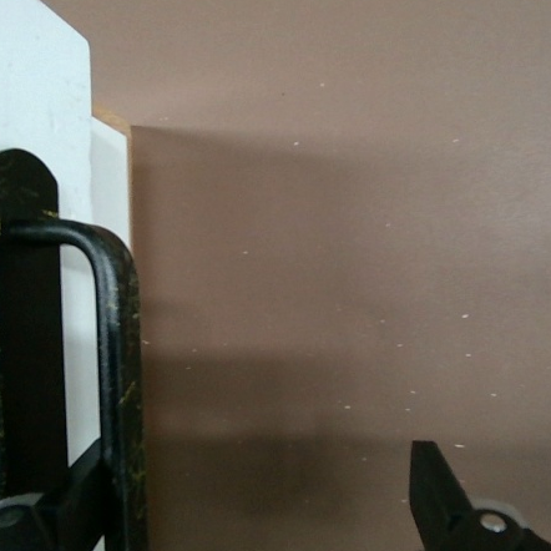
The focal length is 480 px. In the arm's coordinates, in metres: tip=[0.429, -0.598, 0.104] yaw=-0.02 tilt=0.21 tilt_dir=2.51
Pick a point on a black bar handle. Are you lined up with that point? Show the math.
Black bar handle: at (119, 380)
Spot straight below the gripper: (317, 400)
Offset right in the image ~ -0.029 m
Offset up in the image ~ 0.036 m
Image right, in the arm's axes = (cos(yaw), sin(yaw)) = (cos(-0.02), sin(-0.02)) = (1.000, -0.020)
Image up, in the arm's axes = (-sin(yaw), cos(yaw)) = (0.020, 1.000)
Move = offset right * image right + offset up * image up = -0.029 * (1.000, -0.020) + 0.036 * (0.020, 1.000) = (-0.028, 0.037) m
Goal = tip + move = (0.429, -0.598) + (-0.028, 0.037) = (0.401, -0.561) m
Distance to move = sqrt((-0.028)**2 + 0.037**2) = 0.046 m
Lined up (within 0.02 m)? 0.046 >= 0.02, so no
